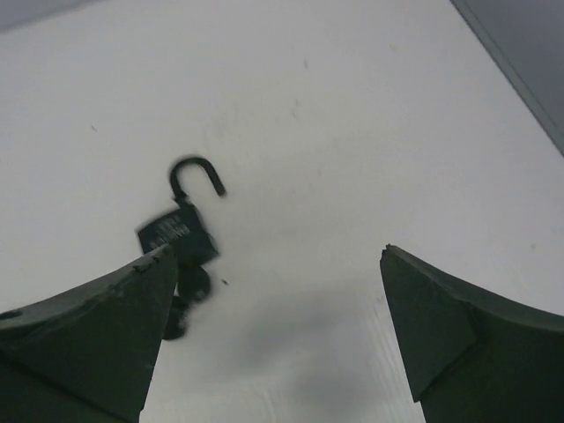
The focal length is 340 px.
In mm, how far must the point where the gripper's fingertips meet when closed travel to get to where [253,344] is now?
139

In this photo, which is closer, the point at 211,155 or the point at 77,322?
the point at 77,322

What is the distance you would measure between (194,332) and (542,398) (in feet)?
0.806

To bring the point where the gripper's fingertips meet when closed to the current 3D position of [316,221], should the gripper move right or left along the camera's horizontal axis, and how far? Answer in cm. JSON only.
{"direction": "right", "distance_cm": 3.0}

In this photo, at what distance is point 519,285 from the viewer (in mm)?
251

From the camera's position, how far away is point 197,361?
261 mm

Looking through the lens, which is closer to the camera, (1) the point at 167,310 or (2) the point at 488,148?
(1) the point at 167,310

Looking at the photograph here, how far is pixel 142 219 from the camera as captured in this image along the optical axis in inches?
12.33

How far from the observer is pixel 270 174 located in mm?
313

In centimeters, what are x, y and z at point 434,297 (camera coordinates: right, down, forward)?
(4.4, 2.4, 10.0)

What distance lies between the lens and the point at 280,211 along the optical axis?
298mm

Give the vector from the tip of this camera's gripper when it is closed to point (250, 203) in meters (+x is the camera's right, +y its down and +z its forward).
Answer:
(-0.027, -0.027, 0.155)

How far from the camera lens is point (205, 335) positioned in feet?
0.877

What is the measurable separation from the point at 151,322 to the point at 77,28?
18.31 inches

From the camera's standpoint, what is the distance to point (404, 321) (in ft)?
0.407

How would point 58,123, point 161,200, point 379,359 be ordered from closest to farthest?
point 379,359
point 161,200
point 58,123

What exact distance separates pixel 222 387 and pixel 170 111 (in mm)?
267

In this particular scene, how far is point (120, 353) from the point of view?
9.7 cm

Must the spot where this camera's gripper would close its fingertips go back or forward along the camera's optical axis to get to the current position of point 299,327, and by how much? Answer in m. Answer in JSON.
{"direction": "forward", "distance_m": 0.111}

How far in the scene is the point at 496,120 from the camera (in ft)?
0.995

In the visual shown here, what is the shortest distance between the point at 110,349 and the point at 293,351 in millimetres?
184

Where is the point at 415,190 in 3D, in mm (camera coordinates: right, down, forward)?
(112, -20, 289)

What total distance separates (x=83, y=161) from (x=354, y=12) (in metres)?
0.330

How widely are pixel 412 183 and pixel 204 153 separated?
19.3cm

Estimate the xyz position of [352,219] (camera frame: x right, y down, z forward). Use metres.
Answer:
(0.057, 0.005, 0.287)

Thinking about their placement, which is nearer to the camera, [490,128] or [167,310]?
[167,310]

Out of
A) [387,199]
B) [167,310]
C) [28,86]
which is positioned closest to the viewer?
[167,310]
